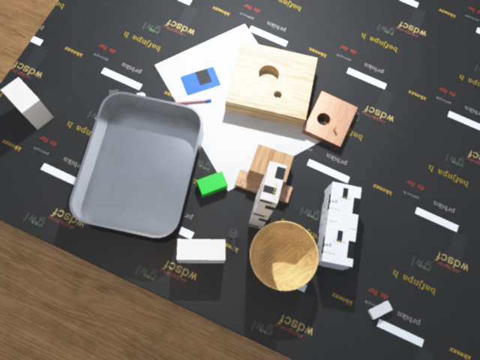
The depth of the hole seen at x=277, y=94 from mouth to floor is 0.6 in.
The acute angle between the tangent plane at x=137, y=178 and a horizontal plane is 0°.
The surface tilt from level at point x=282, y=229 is 65°.
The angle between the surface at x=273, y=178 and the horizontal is 0°.
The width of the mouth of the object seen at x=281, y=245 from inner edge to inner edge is 5.3 in.
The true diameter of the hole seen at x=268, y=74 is 1.9 in.
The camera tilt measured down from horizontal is 73°.
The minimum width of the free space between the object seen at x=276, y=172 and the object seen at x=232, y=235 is 1.0 in.
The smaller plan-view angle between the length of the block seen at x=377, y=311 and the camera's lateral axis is 25°.
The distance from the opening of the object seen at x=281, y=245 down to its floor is 2.6 in.
